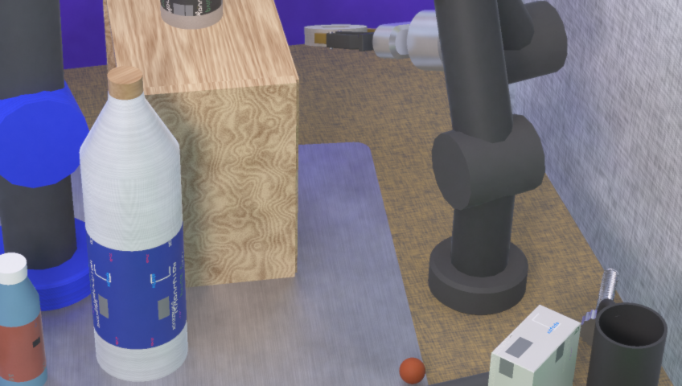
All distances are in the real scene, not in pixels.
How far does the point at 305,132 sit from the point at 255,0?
0.866ft

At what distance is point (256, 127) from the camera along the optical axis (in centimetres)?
158.3

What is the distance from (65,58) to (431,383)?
72.3 centimetres

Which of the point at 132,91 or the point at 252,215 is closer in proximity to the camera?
the point at 132,91

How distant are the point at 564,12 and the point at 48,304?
2.440ft

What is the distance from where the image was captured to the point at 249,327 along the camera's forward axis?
1.631m

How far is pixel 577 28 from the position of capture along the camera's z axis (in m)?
1.965

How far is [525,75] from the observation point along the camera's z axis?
1687mm

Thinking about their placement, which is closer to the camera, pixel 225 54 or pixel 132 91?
pixel 132 91

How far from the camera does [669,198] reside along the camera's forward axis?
1763 millimetres

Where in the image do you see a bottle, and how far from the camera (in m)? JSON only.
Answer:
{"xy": [134, 235], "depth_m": 1.464}

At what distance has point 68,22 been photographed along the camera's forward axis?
2016 mm

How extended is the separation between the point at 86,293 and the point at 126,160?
271 millimetres

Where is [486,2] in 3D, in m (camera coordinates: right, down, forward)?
(0.136, -0.177, 1.543)

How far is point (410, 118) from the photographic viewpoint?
194.7cm

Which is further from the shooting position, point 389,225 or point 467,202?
point 389,225

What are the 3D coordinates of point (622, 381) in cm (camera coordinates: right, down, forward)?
(25.6, 17.1, 150.9)

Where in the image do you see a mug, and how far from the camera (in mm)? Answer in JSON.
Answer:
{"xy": [627, 332], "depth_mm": 1555}

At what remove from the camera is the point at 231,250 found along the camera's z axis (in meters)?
1.663
